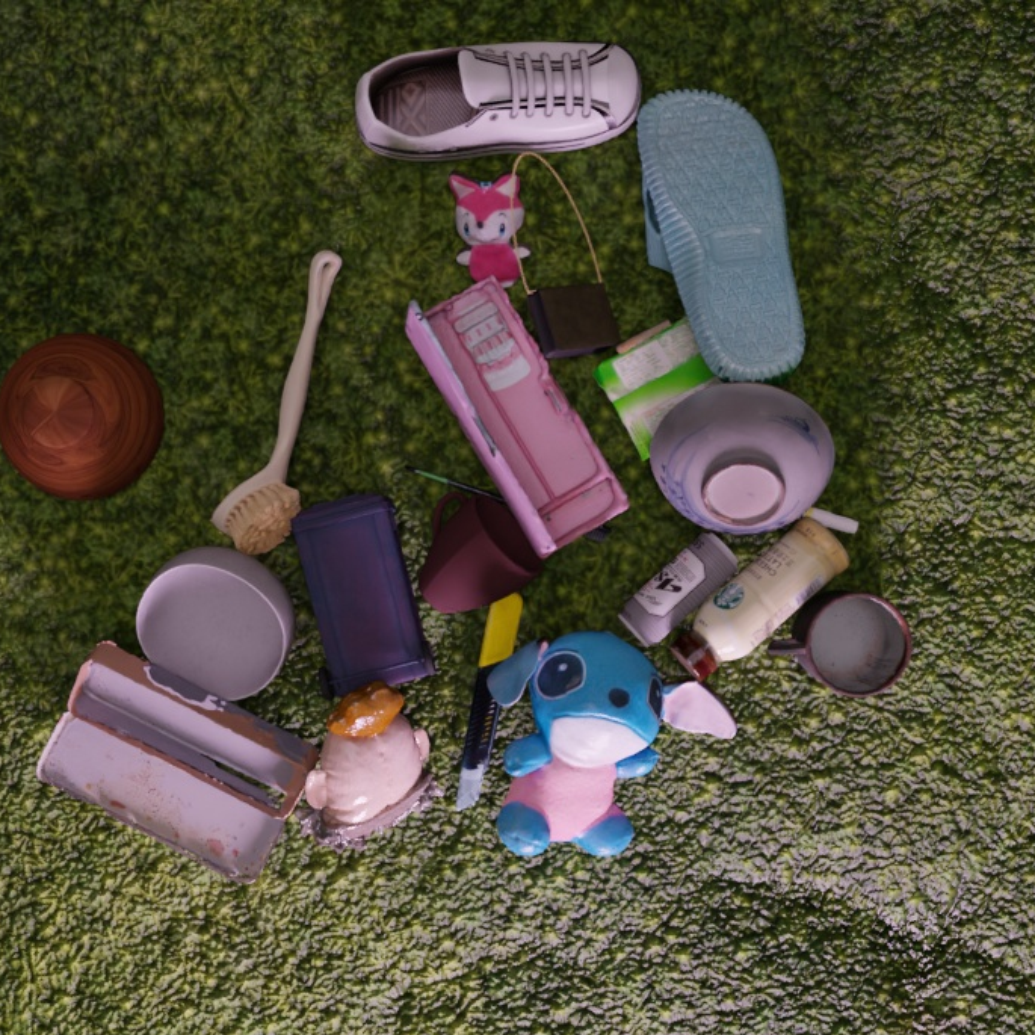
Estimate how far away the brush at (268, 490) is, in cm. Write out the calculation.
Edge pixels: (341, 258), (231, 540)
Physical size parallel to the image plane ≈ 26.0 cm
Size in the image = √((341 − 231)² + (540 − 258)²) = 303 px
Focal length ≈ 1390 px
Distance from the camera = focal length × physical size ÷ size in the image = 1390 × 26.0 ÷ 303 = 119.3 cm
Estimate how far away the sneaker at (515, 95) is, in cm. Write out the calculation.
Edge pixels: (355, 111), (640, 89)
Physical size parallel to the image plane ≈ 23.8 cm
Size in the image = √((640 − 355)² + (111 − 89)²) = 286 px
Distance from the camera = focal length × physical size ÷ size in the image = 1390 × 23.8 ÷ 286 = 115.7 cm
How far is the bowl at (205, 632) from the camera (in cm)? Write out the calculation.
Edge pixels: (148, 584), (286, 655)
Physical size parallel to the image plane ≈ 13.2 cm
Size in the image = √((286 − 148)² + (655 − 584)²) = 155 px
Distance from the camera = focal length × physical size ÷ size in the image = 1390 × 13.2 ÷ 155 = 118.4 cm
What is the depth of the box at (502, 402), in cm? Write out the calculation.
Edge pixels: (447, 299), (588, 534)
Physical size parallel to the image plane ≈ 22.4 cm
Size in the image = √((588 − 447)² + (534 − 299)²) = 274 px
Distance from the camera = focal length × physical size ÷ size in the image = 1390 × 22.4 ÷ 274 = 113.6 cm
